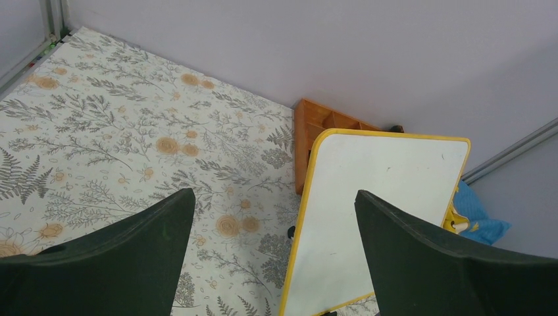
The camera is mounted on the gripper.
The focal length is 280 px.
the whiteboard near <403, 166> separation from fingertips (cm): 31
